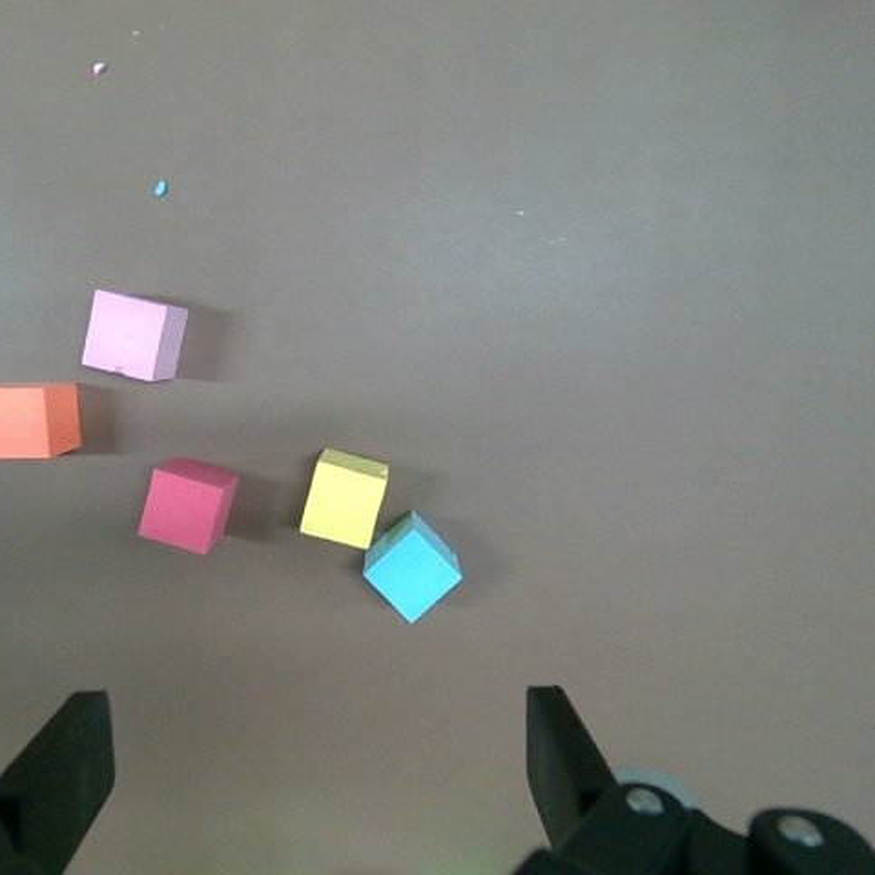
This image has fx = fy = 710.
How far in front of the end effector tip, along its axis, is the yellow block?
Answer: 408 millimeters
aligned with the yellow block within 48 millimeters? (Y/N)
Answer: Y
